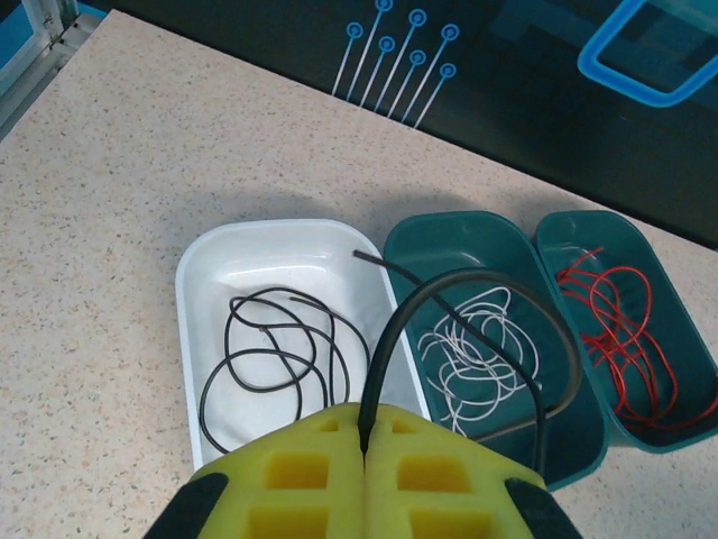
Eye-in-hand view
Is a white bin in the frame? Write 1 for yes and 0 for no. 1
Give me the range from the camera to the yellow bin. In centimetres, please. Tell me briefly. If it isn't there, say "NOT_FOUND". NOT_FOUND
